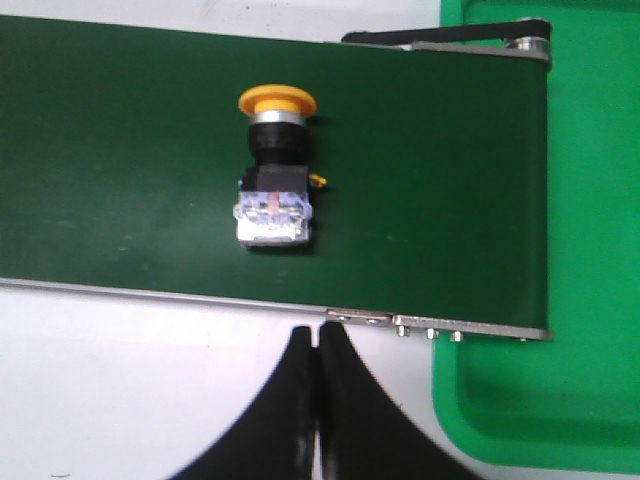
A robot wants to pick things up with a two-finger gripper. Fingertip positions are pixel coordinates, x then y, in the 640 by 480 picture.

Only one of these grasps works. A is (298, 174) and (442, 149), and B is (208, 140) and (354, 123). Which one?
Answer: B

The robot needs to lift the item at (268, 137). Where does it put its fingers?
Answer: [[206, 136], [352, 191]]

